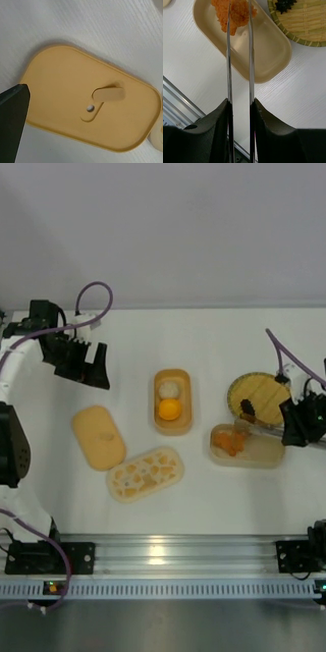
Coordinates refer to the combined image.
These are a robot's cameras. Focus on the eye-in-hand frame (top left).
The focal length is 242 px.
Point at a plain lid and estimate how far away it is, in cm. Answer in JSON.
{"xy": [60, 96], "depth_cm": 27.4}
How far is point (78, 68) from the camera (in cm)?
27.1
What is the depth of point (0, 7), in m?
0.23
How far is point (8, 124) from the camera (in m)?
0.12
